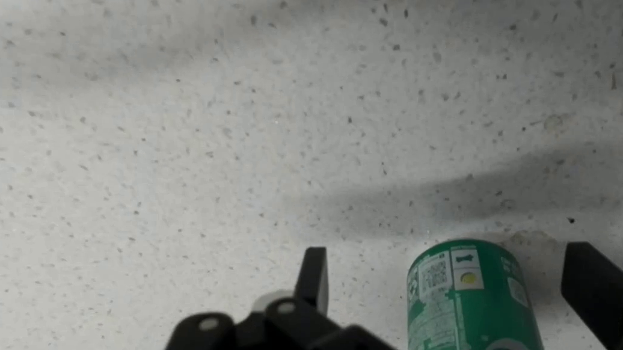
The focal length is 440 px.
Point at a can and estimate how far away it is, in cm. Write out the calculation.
Location: (472, 300)
Endpoints: (407, 303), (527, 295)
Apparent size = √((527 - 407)² + (303 - 295)²) = 120 px
Real size ≈ 5.4 cm
Distance = focal length × real size / apparent size = 440 × 5.4 / 120 = 19.8 cm
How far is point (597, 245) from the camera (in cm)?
21.1
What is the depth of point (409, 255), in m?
0.224
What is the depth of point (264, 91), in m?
0.173
